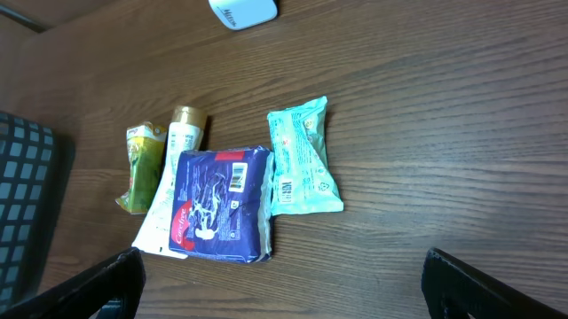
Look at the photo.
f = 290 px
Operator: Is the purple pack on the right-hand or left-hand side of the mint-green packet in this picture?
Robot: Left
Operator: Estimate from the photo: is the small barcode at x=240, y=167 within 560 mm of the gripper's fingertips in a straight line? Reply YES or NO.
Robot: YES
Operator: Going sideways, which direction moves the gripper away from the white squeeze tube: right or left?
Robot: Right
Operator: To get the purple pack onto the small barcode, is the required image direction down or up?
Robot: Up
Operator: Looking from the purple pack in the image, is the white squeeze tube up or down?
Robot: Up
